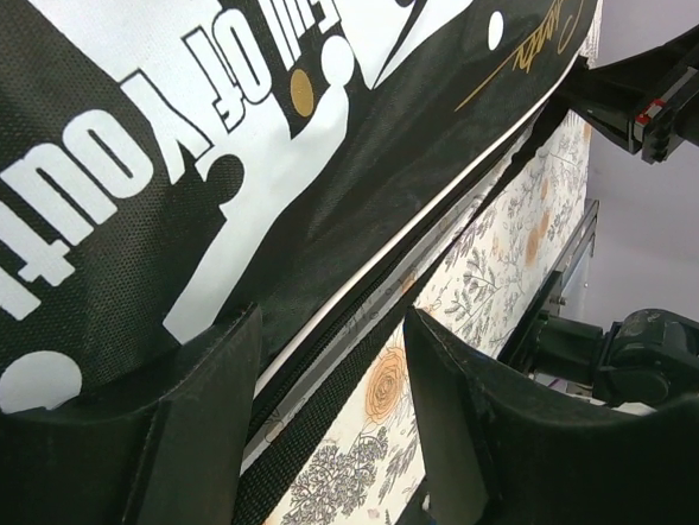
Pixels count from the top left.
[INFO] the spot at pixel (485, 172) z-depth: 30.2 centimeters.
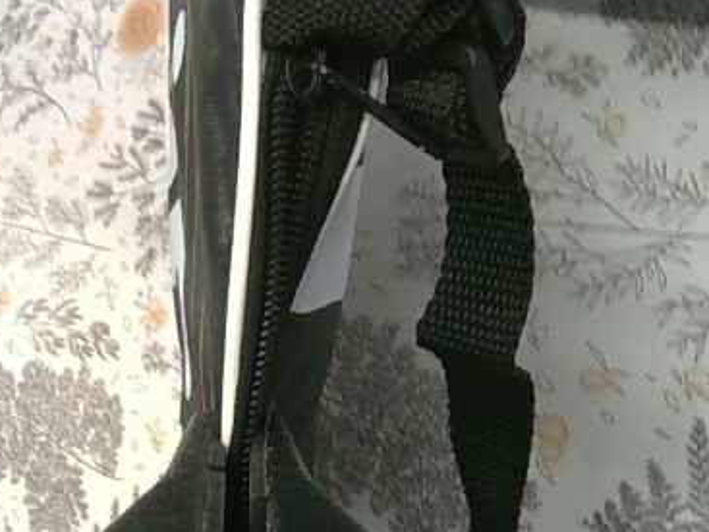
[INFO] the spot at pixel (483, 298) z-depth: 13.6 centimeters.
